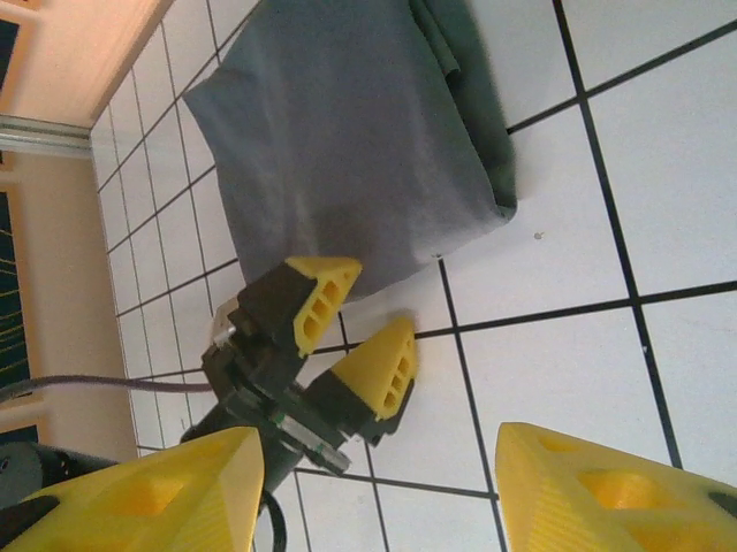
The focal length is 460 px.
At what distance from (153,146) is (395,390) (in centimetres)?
46.1

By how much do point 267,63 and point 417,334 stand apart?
231mm

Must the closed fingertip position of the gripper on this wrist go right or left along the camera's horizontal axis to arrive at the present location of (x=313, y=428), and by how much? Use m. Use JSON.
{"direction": "left", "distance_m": 0.030}

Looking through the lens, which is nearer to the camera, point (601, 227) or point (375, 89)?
point (601, 227)

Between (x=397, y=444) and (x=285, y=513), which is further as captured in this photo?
(x=285, y=513)

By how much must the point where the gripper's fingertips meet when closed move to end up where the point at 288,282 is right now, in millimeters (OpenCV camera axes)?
(-43, -34, 140)

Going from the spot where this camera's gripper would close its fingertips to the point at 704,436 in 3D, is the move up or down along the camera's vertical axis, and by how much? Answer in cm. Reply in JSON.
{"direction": "down", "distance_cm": 3.2}

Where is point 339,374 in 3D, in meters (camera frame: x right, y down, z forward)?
(-0.018, 0.060, 0.291)

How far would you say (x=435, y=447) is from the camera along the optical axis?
29.2 centimetres

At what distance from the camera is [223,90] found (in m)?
0.387

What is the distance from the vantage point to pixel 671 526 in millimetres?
57

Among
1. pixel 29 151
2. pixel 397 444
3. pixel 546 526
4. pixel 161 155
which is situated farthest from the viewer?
pixel 29 151

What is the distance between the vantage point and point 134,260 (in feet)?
2.064

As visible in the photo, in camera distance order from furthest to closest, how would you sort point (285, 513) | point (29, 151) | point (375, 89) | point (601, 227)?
point (29, 151), point (285, 513), point (375, 89), point (601, 227)

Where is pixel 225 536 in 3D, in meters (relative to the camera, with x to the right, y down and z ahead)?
(-0.023, 0.041, 0.073)

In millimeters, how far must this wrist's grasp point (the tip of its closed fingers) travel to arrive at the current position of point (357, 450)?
268

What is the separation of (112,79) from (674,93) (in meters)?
0.678

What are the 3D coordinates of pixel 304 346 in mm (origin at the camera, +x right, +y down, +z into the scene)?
(-31, 32, 222)

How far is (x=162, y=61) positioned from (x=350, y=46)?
343 millimetres

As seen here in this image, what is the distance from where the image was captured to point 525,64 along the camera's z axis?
0.232m

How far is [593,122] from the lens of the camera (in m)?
0.212

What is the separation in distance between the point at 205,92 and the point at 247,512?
40.1 centimetres

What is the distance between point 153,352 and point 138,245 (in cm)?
14.7

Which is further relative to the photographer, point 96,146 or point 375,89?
point 96,146

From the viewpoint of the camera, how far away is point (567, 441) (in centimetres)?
7.9

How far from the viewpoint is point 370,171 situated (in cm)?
28.6

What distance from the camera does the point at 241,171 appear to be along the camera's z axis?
389mm
